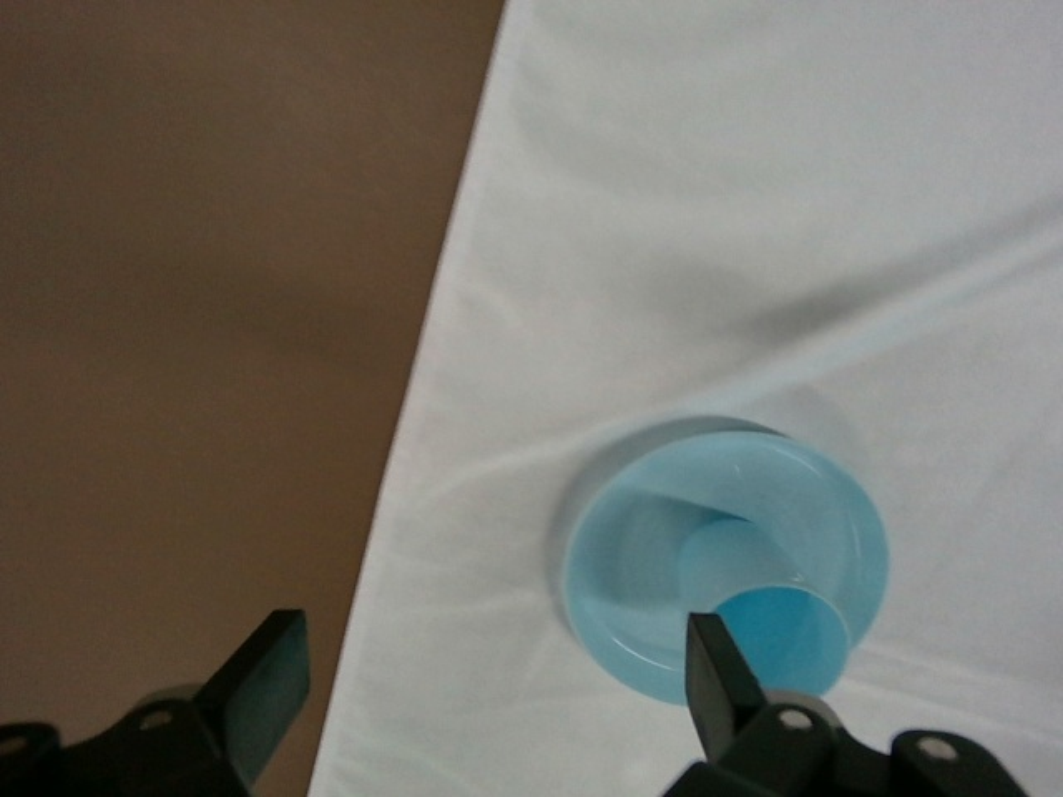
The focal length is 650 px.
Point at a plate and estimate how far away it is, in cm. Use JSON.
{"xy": [665, 548], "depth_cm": 37.8}
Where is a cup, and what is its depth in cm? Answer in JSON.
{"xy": [783, 640], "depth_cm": 33.1}
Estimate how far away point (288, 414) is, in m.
0.367
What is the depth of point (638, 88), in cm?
30.5
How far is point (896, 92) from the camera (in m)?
0.301
